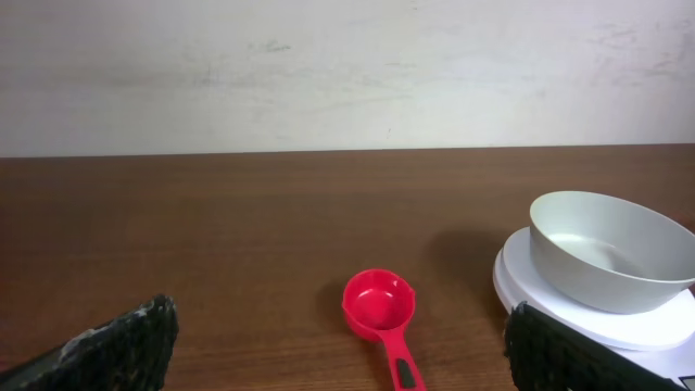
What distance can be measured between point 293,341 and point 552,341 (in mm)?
241

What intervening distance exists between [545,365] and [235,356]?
24.8 centimetres

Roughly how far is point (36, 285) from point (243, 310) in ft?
0.675

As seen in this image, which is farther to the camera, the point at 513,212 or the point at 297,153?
the point at 297,153

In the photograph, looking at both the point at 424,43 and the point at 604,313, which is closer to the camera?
the point at 604,313

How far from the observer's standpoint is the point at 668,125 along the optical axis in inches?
25.81

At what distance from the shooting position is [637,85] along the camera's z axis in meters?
0.611

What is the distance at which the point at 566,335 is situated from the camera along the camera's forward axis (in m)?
0.075

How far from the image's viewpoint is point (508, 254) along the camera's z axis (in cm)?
32.2

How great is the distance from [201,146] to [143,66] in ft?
0.478

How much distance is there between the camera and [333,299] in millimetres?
325

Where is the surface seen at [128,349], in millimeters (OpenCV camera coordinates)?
(-47, 33, 75)

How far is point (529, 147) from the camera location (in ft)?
2.149

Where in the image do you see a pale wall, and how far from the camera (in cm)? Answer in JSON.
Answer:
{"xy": [326, 65], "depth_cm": 55.8}

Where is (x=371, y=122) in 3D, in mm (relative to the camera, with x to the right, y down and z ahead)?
(40, -128, 610)

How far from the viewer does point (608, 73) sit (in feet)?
1.961

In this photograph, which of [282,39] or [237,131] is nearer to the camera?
[282,39]

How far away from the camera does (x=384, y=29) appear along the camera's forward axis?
1.765 ft
